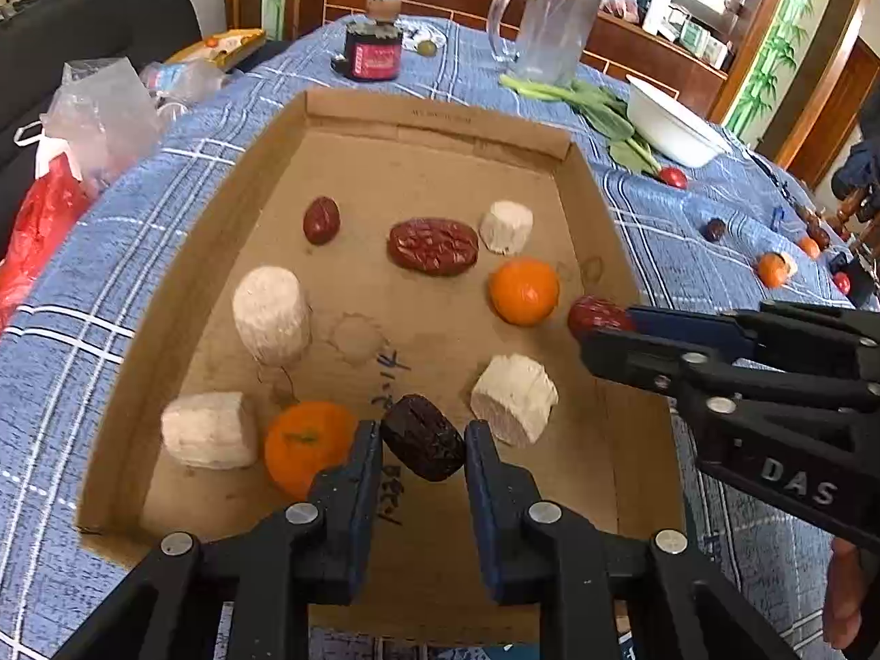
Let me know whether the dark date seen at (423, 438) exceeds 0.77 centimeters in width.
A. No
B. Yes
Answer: B.
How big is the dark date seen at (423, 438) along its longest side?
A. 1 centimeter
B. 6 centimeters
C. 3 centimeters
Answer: C.
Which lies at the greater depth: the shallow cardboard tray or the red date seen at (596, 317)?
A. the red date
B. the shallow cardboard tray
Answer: B.
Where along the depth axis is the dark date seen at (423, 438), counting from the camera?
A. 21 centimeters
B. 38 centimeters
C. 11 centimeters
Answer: C.
